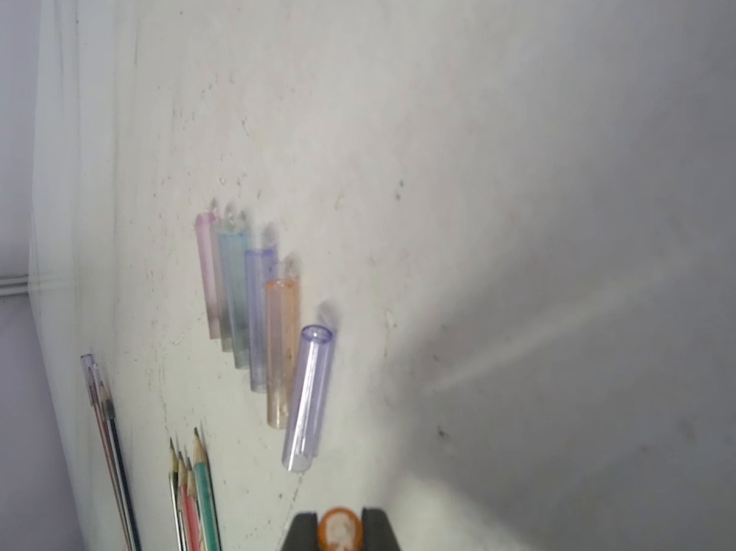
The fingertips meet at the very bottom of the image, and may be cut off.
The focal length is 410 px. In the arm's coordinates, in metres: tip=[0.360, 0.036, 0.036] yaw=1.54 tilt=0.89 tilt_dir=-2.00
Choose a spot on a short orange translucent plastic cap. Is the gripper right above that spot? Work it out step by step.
Short orange translucent plastic cap: at (339, 537)
Spot straight below the gripper: (403, 491)
Error right in the picture ≈ 0.006 m (as if seen from straight overhead; perspective puts the point's pixel left of the landing spot)
Error up in the picture ≈ 0.005 m (as if seen from straight overhead; perspective puts the point's pixel below the landing spot)
Picture right, in the arm's axes = (cos(yaw), sin(yaw)) = (cos(1.54), sin(1.54)) = (0.031, 1.000)
Picture up, in the arm's axes = (-sin(yaw), cos(yaw)) = (-1.000, 0.031)
Move = error right · picture right + error up · picture up = 0.006 · (0.031, 1.000) + 0.005 · (-1.000, 0.031) = (-0.005, 0.006) m
New position = tip + move = (0.360, 0.036) + (-0.005, 0.006) = (0.355, 0.042) m
Distance to move = √((-0.005)² + 0.006²) = 0.008 m
Lined up (within 0.02 m)? 0.008 < 0.02, so yes
